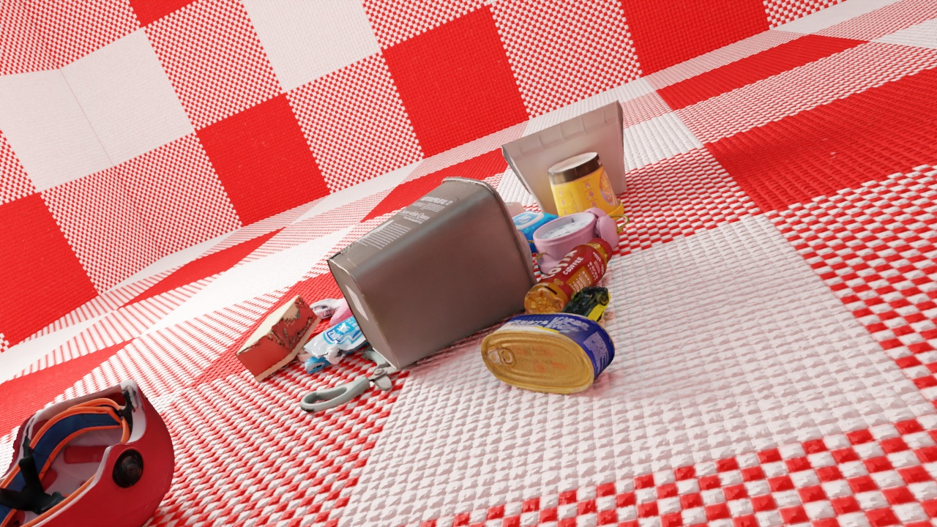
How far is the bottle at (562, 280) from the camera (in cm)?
90.0
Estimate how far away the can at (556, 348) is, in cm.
71.2
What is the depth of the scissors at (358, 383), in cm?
92.2
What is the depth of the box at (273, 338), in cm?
114.2
